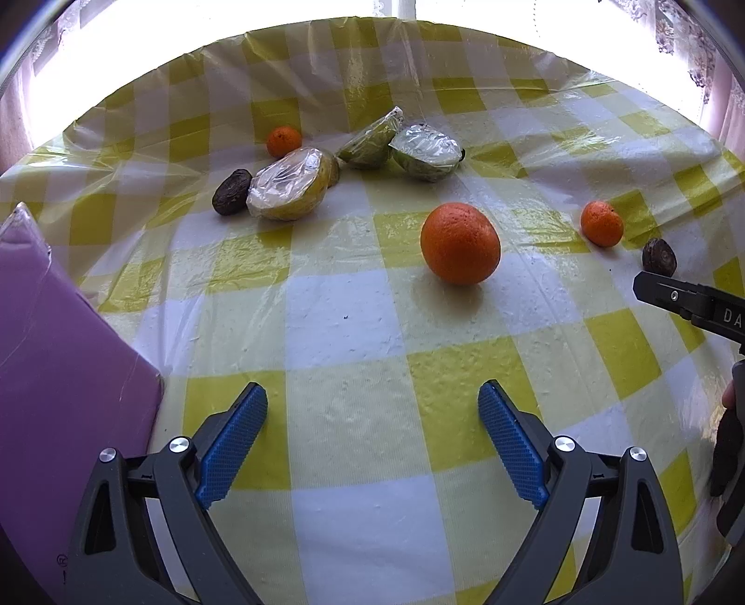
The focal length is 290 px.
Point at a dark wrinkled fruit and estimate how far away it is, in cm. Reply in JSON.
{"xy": [228, 200], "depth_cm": 19.9}
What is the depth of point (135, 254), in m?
0.191
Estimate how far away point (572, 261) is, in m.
0.171
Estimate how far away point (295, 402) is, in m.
0.119
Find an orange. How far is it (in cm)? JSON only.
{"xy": [461, 248], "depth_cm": 13.2}
